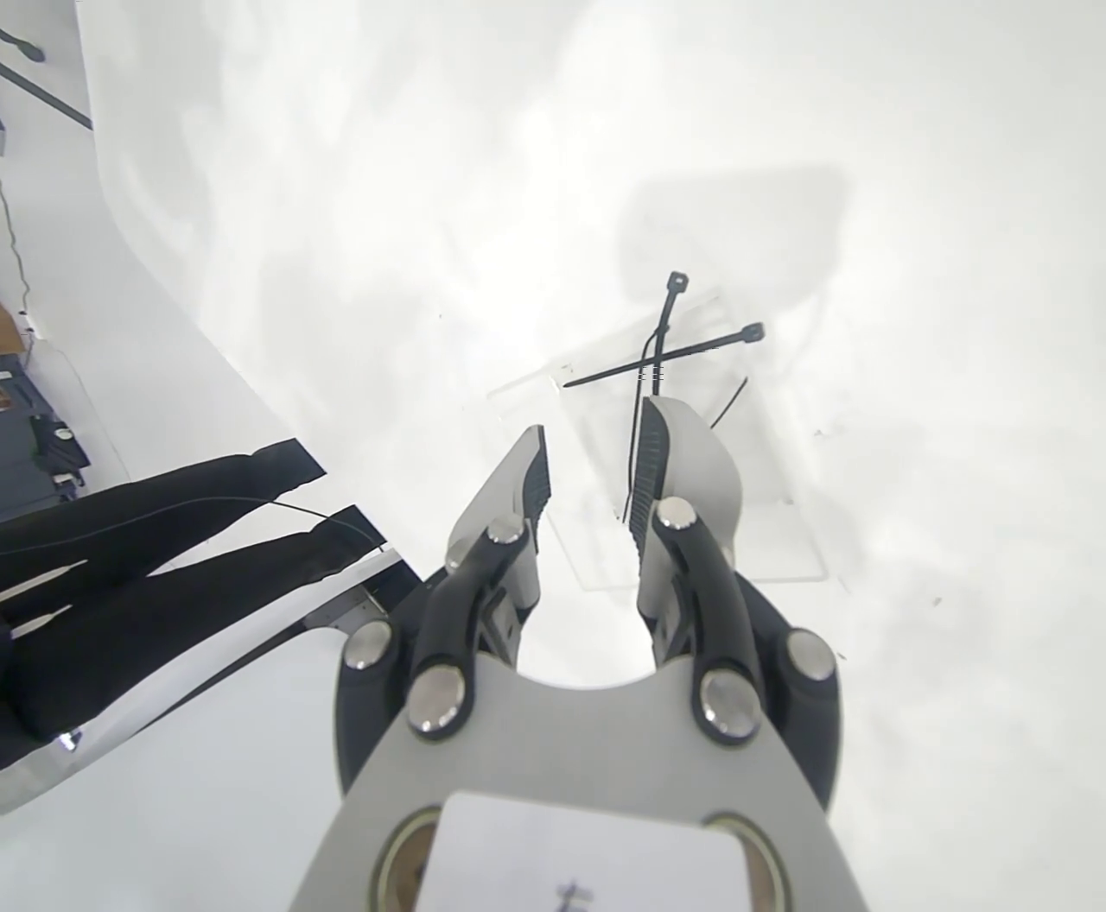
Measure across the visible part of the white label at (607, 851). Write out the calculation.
Physical span ~ 3.5 cm
Endpoints: (431, 851), (743, 851)
Apparent span = 743 - 431 = 312 px
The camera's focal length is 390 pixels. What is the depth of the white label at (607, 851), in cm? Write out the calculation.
Depth = focal length * physical span / apparent span = 390 * 3.5 / 312 = 4.4 cm
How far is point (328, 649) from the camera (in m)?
0.324
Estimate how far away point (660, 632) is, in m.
0.080
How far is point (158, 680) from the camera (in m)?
0.283
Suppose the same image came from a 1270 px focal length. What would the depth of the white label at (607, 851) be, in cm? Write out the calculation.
Depth = focal length * physical span / apparent span = 1270 * 3.5 / 312 = 14.2 cm
